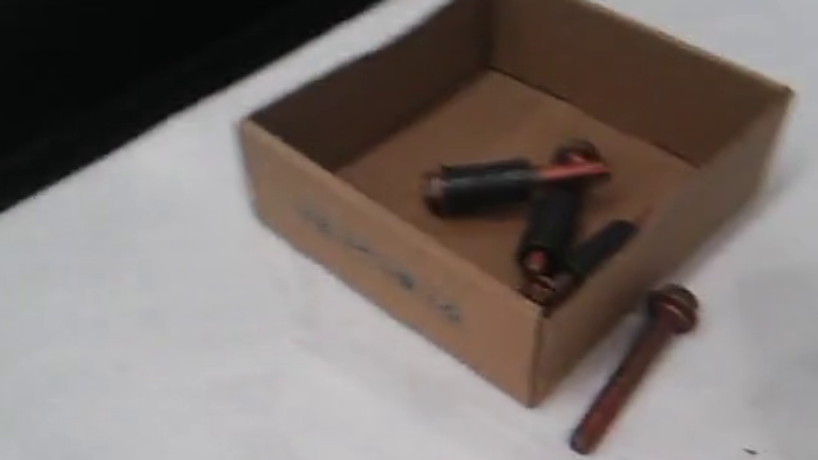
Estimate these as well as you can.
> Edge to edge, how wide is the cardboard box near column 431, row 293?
Around 152 millimeters
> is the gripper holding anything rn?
no, no gripper or held item in view
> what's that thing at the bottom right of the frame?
a reddish-brown bolt
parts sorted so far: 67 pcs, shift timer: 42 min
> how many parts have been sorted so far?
67 pcs have been sorted so far.
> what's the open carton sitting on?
a white surface
